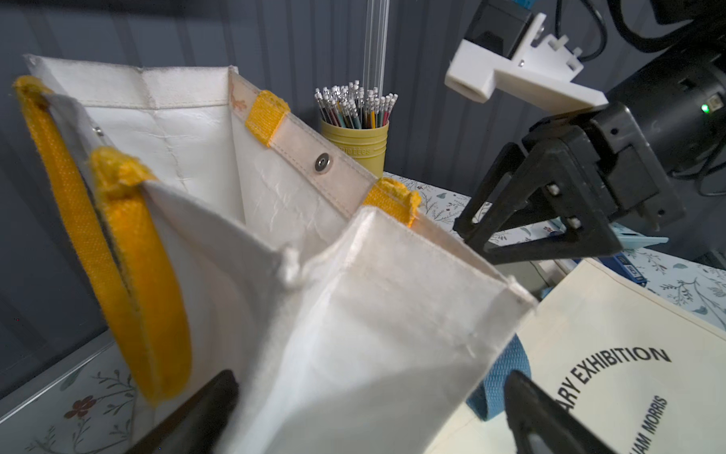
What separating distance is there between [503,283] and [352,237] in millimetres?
46

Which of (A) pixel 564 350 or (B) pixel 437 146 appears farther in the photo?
(B) pixel 437 146

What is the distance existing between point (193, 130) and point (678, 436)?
0.431 meters

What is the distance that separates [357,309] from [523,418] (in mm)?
59

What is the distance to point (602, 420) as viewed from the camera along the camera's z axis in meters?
0.202

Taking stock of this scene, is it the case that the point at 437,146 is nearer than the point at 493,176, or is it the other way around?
the point at 493,176

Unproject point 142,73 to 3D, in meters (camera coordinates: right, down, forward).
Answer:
(-0.153, -0.100, 0.193)

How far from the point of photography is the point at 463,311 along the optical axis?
0.262 ft

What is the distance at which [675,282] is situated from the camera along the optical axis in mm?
416

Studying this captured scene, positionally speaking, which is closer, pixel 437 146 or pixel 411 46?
pixel 411 46

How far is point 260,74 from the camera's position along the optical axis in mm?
391

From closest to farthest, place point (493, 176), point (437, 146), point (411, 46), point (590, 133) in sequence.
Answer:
point (590, 133) < point (493, 176) < point (411, 46) < point (437, 146)

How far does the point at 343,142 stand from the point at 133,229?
1.089 feet

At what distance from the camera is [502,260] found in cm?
16.2

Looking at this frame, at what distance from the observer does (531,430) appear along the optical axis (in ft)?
0.254

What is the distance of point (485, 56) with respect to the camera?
154 millimetres

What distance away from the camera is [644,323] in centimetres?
27.0

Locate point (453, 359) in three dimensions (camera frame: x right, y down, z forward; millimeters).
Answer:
(28, 39, 83)

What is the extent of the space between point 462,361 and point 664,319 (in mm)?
350

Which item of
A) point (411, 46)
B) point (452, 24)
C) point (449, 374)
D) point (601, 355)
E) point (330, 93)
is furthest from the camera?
point (411, 46)

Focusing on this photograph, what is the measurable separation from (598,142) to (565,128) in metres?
0.017

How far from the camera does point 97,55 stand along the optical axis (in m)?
0.242

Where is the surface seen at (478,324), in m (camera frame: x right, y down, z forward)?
(0.034, 0.027, 0.079)
